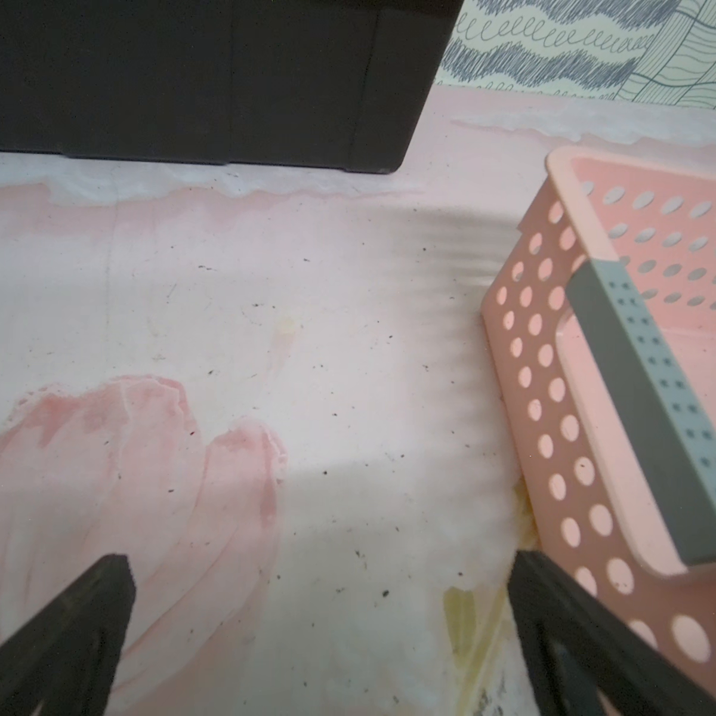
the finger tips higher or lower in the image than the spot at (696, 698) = higher
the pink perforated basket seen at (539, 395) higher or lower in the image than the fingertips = higher
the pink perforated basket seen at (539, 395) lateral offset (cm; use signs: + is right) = 9
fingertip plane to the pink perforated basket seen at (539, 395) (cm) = 7
